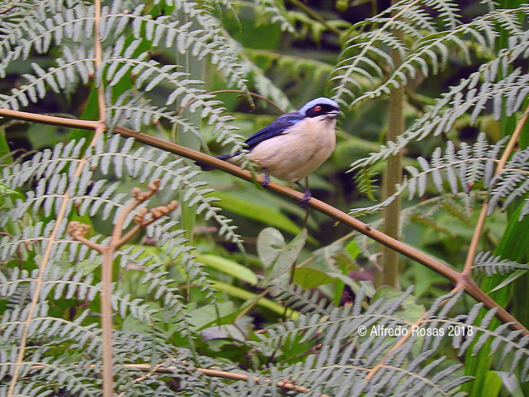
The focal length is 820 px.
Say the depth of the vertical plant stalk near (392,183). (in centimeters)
73.6 centimeters, roughly.
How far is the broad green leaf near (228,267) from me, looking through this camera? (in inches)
Its depth is about 34.5 inches.
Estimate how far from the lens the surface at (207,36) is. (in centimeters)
I'd estimate 58.7 centimeters.
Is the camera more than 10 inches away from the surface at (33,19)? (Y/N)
Y.
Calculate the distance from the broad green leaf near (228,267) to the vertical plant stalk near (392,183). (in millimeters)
Just about 225 millimeters.
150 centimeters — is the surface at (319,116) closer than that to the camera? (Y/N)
Y.
